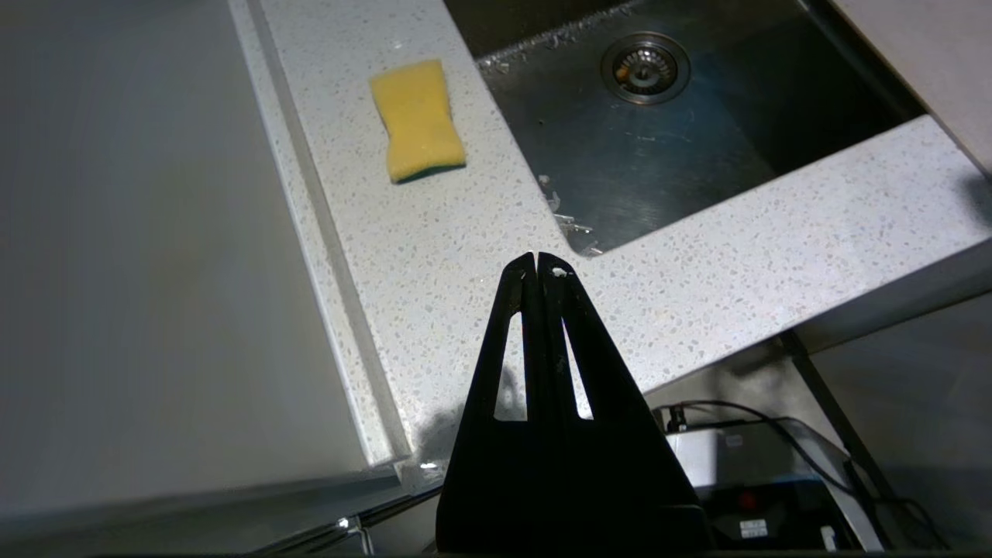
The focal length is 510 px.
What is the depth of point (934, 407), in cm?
81.0
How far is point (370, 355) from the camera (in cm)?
33.4
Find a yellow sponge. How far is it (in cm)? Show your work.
Position in the image: (408, 87)
Edge pixels: (387, 127), (450, 111)
Apparent size = √((450 - 387)² + (127 - 111)²) = 65 px
True size ≈ 5.1 cm
Depth = focal length × true size / apparent size = 510 × 5.1 / 65 = 40.0 cm
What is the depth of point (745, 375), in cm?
116.1
